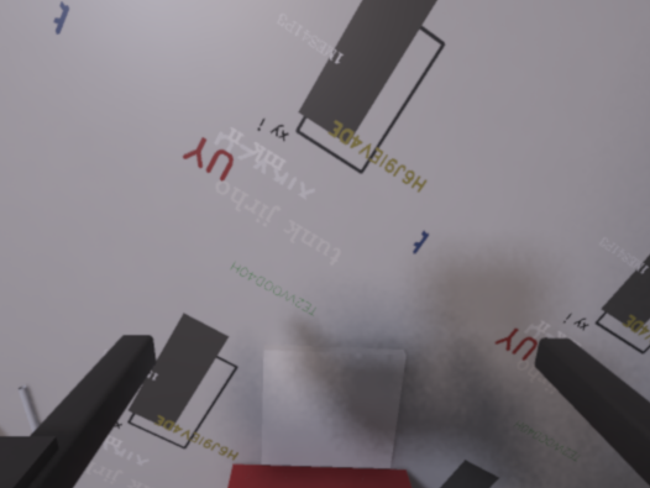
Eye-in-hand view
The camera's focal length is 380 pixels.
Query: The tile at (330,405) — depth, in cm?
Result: approx. 20.8 cm
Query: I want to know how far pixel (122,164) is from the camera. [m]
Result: approx. 0.174 m
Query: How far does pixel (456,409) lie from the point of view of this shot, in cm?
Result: approx. 21.9 cm
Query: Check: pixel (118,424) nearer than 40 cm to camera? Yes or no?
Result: yes
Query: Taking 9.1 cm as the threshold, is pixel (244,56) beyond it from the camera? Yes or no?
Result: yes
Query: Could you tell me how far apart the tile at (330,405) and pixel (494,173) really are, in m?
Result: approx. 0.145 m
